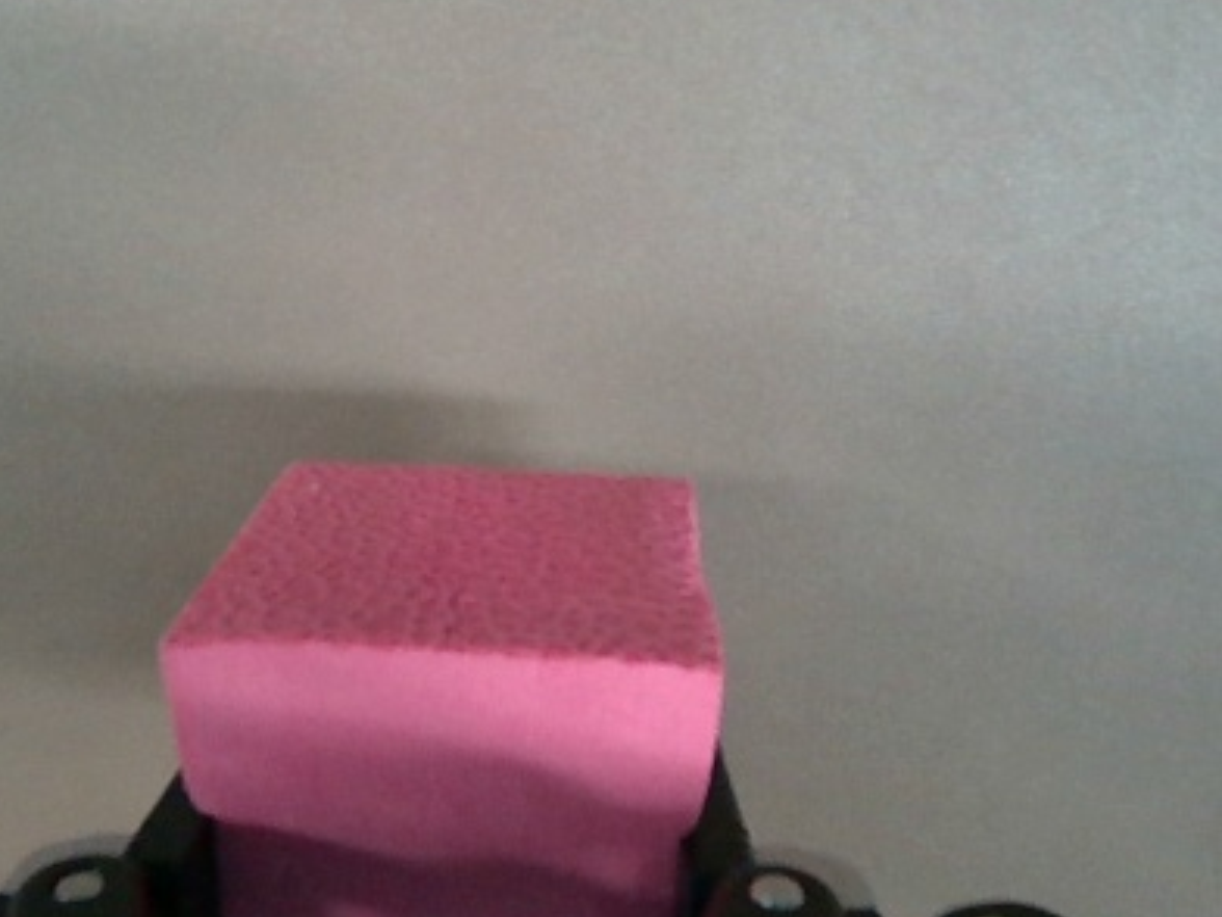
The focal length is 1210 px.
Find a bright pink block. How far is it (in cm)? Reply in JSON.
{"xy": [447, 672], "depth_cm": 12.1}
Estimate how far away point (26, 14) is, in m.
0.216
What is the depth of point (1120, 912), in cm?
26.3
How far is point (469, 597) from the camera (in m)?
0.132
